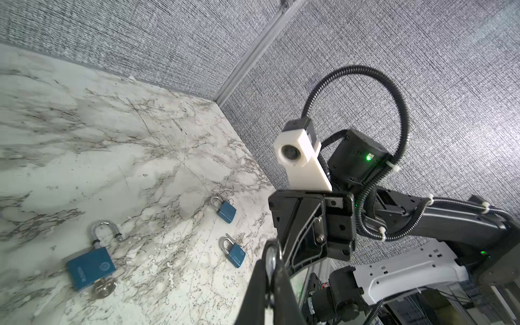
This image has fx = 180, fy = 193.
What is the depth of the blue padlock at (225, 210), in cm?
43.8
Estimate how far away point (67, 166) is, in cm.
27.3
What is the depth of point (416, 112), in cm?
59.4
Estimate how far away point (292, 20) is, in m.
0.70
